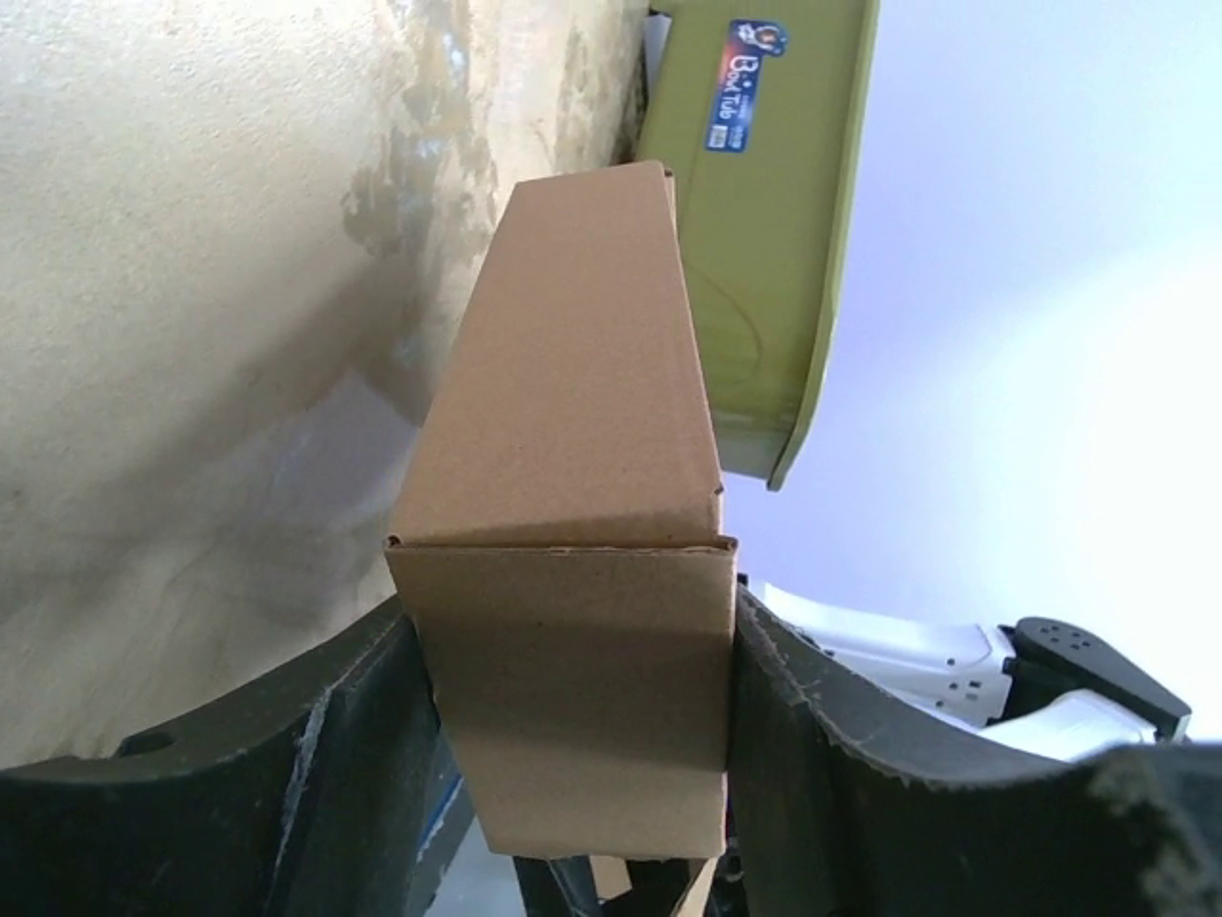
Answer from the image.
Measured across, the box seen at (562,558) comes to 1.9 inches.
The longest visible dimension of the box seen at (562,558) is 6.2 inches.
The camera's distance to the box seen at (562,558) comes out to 4.1 inches.
